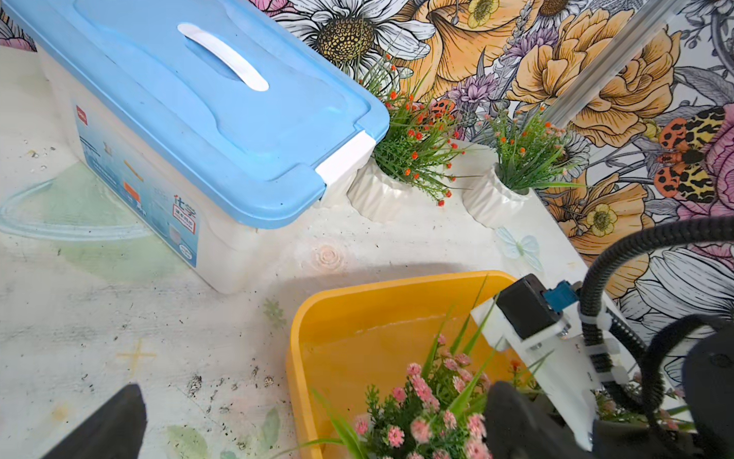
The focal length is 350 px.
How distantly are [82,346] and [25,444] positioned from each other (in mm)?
72

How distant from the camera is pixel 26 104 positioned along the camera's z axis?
0.380 metres

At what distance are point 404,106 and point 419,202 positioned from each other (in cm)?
21.0

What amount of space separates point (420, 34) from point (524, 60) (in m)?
0.258

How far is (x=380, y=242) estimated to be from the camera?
53.6cm

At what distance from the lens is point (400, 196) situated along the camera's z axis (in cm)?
52.1

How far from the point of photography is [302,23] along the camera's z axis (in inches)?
22.13

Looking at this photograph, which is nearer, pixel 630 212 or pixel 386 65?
pixel 386 65

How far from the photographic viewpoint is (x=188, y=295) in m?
0.352

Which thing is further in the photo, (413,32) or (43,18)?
(413,32)

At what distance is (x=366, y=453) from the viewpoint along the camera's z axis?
27.7cm

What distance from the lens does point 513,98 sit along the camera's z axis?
83.7cm

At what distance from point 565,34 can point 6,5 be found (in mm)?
877

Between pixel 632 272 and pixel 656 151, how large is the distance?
228mm

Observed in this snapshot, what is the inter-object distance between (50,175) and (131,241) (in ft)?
0.404

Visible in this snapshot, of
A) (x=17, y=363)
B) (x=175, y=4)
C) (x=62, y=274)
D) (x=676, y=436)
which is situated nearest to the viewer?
(x=676, y=436)

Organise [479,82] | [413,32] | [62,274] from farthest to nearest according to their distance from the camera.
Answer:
[479,82], [413,32], [62,274]

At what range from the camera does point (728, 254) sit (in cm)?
67.6

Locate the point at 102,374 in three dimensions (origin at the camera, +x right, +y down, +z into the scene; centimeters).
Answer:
(-23.1, 11.8, 28.0)

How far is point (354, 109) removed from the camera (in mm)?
368

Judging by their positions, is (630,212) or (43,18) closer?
(43,18)

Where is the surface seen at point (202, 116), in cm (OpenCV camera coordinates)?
(-13.3, -8.5, 26.0)

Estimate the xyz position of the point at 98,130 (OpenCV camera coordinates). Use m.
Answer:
(-0.262, -0.090, 0.301)
